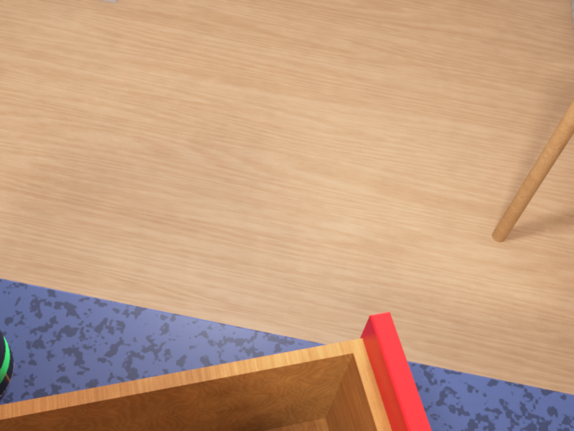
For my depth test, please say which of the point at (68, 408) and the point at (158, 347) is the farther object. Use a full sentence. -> Of the point at (68, 408) and the point at (158, 347), the camera is farther from the point at (158, 347).
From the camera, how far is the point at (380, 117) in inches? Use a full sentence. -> The photo places the point at (380, 117) at a depth of 62.7 in.
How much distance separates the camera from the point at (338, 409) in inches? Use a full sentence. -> Measured from the camera, the point at (338, 409) is 18.4 in away.
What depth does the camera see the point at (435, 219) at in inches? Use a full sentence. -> The point at (435, 219) appears at a camera distance of 56.9 in.
